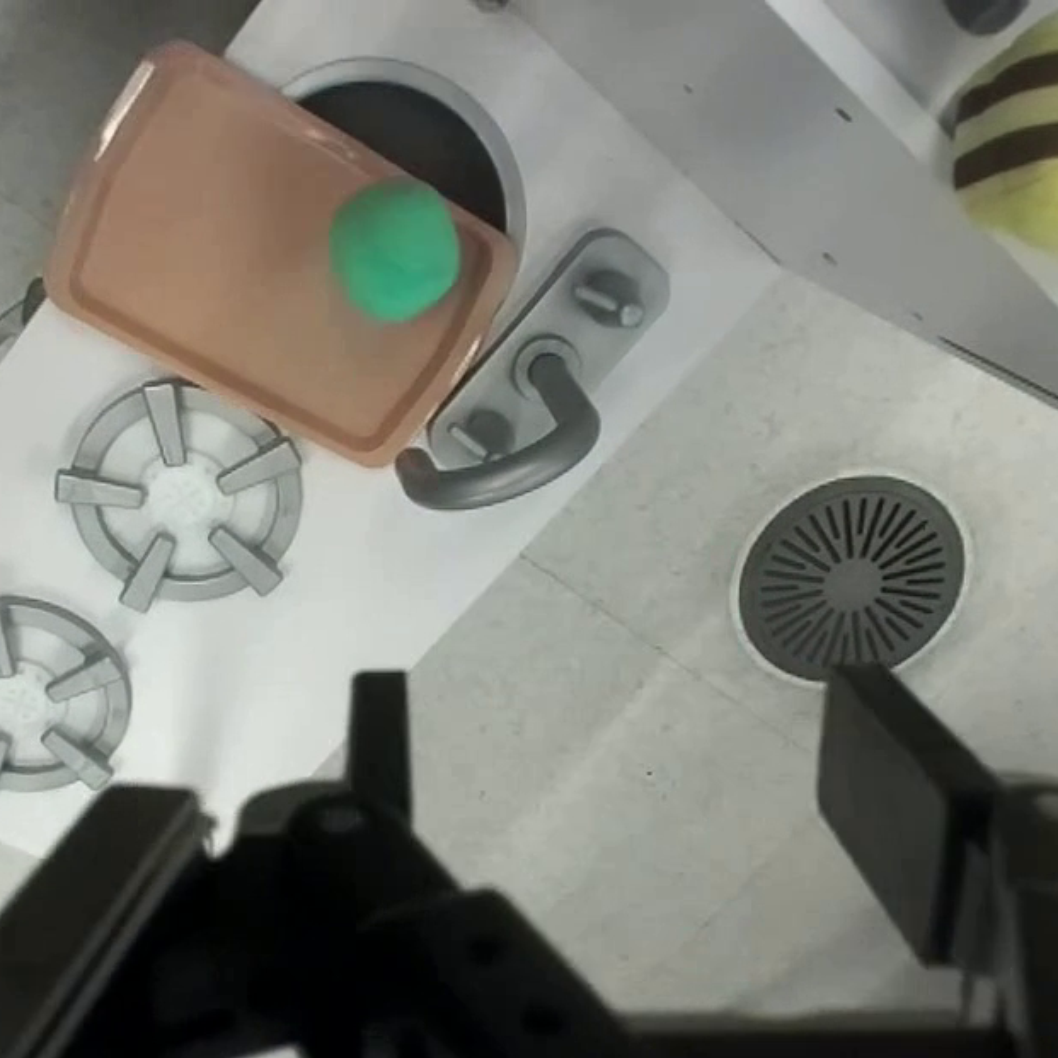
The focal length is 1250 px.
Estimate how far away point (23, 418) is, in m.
0.716
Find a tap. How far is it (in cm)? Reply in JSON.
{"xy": [576, 426], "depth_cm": 57.2}
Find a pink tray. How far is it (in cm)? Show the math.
Position in the image: (222, 246)
Edge pixels: (91, 158), (469, 361)
Span in the image = sqrt((469 - 91)**2 + (361 - 158)**2) = 429 px
Actual span ~ 22.6 cm
Depth = focal length * actual span / span in the image = 1250 * 22.6 / 429 = 65.9 cm
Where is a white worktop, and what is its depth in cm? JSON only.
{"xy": [394, 564], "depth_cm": 75.6}
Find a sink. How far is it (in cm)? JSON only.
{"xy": [413, 121], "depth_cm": 64.9}
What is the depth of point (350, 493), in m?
0.736
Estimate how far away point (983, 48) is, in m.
0.278
